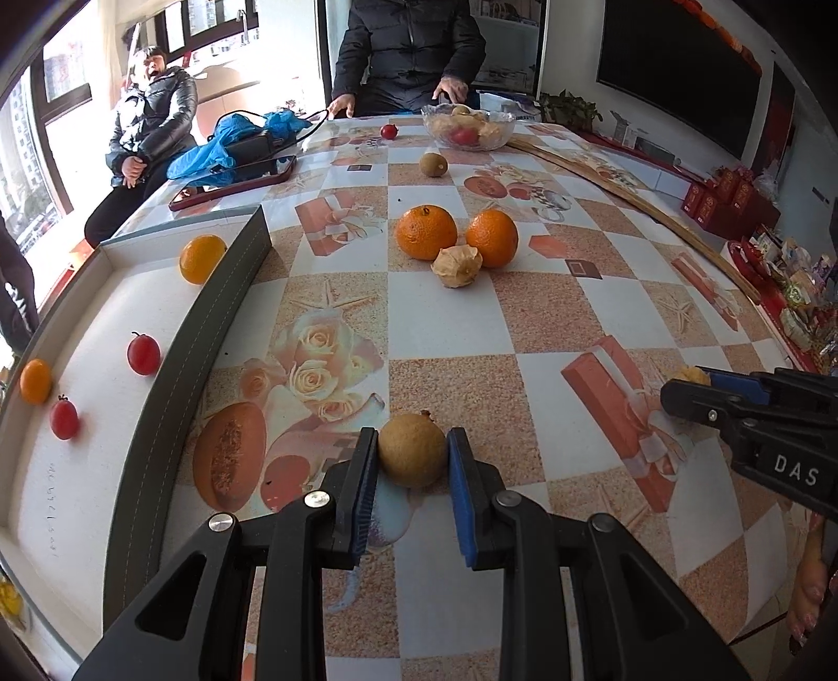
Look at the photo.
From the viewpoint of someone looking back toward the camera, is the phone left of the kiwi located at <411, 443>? no
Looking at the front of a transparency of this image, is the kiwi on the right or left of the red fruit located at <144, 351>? right
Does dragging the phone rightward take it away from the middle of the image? no
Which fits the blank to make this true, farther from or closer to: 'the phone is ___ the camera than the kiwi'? farther from
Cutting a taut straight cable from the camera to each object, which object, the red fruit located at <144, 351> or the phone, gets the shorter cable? the red fruit
